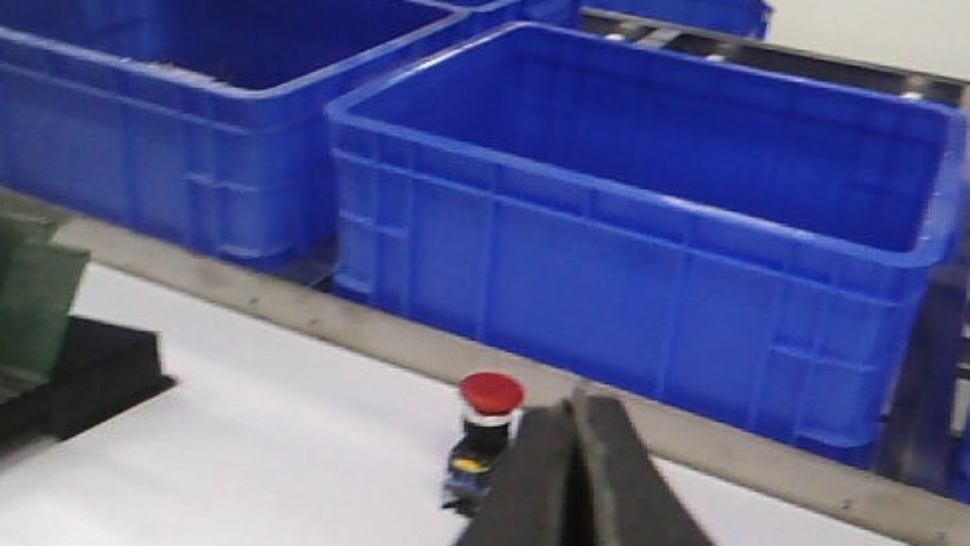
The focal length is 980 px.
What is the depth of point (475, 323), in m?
0.709
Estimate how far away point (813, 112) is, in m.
0.861
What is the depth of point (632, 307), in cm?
65.0
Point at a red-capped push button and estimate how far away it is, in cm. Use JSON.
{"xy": [492, 395], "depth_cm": 55.6}
